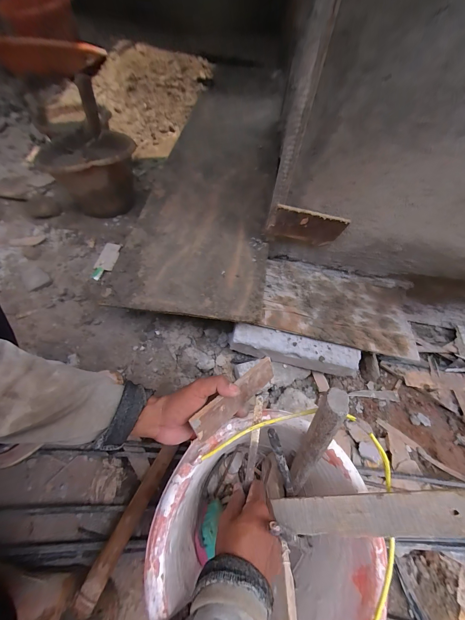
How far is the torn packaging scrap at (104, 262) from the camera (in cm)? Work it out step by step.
Opposite edges: (115, 244), (96, 280)
Actual span: about 12.6 cm
Span in the image = sqrt((115 - 96)^2 + (280 - 244)^2) = 41 px
Focal length: about 230 px
Depth = focal length * actual span / span in the image = 230 * 12.6 / 41 = 70.7 cm
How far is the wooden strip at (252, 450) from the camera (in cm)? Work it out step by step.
Opposite edges: (260, 395), (247, 493)
Actual span: about 14.1 cm
Span in the image = sqrt((260 - 247)^2 + (493 - 395)^2) = 99 px
Depth = focal length * actual span / span in the image = 230 * 14.1 / 99 = 32.8 cm
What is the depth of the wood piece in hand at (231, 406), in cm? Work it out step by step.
Opposite edges: (194, 431), (272, 366)
Actual span: about 14.7 cm
Span in the image = sqrt((272 - 194)^2 + (431 - 366)^2) = 102 px
Depth = focal length * actual span / span in the image = 230 * 14.7 / 102 = 33.1 cm
